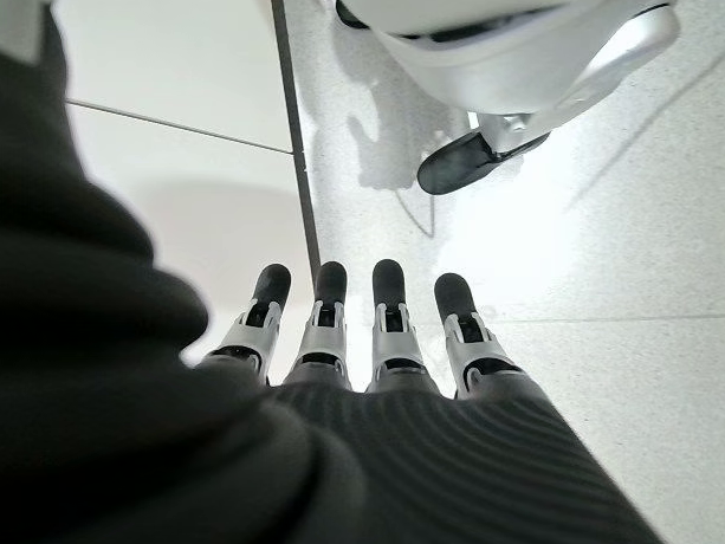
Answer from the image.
What's the 3D distance the spot at 693,52 to the spot at 595,321? No need to be exact. Tell me briefly.
=> roughly 34 cm
The spot at 584,299 vs the spot at 174,234: how much deeper into the scene is the first? No need to be exact. Tell me briefly.
=> About 23 cm further away.
Please determine whether the spot at 238,167 is closer to the camera than the spot at 595,321. True or false?
=> true
I'm wondering how far the spot at 584,299 is from the spot at 570,368. No need to be exact. Tell me briefly.
=> It's about 10 cm.
Depth estimate for the spot at 693,52, please. No need to be exact. Tell me briefly.
=> The camera is 44 cm from the spot at 693,52.
